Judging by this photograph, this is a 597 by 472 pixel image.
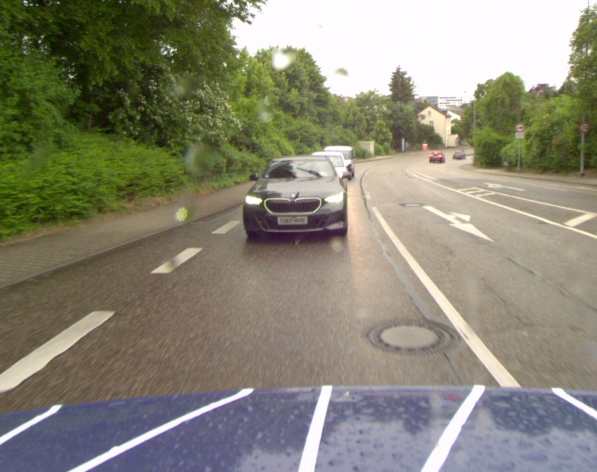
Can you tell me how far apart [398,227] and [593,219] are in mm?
4767

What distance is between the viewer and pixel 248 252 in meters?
7.93

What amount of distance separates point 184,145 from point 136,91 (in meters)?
2.23

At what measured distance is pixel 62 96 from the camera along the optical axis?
10441 millimetres

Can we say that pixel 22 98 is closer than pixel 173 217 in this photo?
Yes

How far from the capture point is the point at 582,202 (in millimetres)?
13769

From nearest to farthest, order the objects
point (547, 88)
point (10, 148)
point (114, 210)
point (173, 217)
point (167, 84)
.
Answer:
point (10, 148)
point (114, 210)
point (173, 217)
point (167, 84)
point (547, 88)

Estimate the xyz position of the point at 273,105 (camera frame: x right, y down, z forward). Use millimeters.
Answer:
(-2275, -12123, 40745)

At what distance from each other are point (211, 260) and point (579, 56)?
24.0 meters

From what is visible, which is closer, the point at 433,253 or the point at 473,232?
the point at 433,253

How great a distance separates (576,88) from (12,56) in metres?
23.8

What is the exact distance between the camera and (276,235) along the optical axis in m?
7.64

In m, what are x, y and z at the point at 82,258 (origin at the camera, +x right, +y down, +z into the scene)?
(-3.42, 0.30, 7.61)

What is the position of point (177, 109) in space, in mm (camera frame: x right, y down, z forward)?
(-4009, -4259, 14847)

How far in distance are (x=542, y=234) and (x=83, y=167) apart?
937 cm

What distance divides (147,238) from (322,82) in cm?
5826

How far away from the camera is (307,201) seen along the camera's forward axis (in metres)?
7.46

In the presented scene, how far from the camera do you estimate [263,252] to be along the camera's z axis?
7955mm

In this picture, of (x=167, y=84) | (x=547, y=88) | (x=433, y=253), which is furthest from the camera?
(x=547, y=88)

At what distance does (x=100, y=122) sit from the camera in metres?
16.5

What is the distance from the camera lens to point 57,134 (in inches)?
403

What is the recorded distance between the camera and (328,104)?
64730 mm
